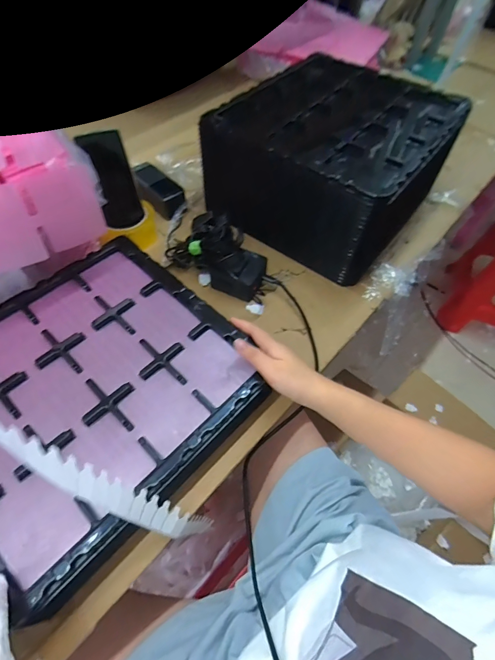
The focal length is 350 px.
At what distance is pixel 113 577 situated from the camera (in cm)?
39.3

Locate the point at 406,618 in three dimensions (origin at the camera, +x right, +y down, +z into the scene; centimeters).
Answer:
(10.9, 19.9, 24.3)

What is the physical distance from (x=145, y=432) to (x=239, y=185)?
46.1cm

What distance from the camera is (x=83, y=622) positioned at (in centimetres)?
37.1

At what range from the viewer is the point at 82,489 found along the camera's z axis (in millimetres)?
293

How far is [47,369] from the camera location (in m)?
0.451

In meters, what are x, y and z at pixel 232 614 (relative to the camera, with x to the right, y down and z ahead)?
(-0.020, 0.380, 0.472)

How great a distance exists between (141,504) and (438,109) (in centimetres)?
81.5

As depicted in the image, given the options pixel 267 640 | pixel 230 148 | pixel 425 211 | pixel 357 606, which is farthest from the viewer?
pixel 425 211

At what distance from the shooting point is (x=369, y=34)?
3.990ft

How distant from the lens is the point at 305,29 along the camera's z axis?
123.0 centimetres

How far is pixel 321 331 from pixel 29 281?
18.06 inches

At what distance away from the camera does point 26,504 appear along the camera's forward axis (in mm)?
363

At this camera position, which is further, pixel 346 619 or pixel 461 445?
pixel 461 445

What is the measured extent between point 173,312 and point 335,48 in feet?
3.876

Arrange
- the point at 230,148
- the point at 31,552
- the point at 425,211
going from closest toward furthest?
the point at 31,552, the point at 230,148, the point at 425,211

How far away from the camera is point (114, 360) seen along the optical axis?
46.1cm

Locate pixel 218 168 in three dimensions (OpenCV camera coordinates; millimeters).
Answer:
(-54, -294, 647)

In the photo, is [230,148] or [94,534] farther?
[230,148]

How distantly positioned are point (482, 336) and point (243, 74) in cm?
139.3

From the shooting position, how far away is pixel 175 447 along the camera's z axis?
0.398 meters

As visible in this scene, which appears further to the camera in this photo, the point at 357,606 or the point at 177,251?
the point at 177,251

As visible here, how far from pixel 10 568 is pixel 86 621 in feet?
0.340
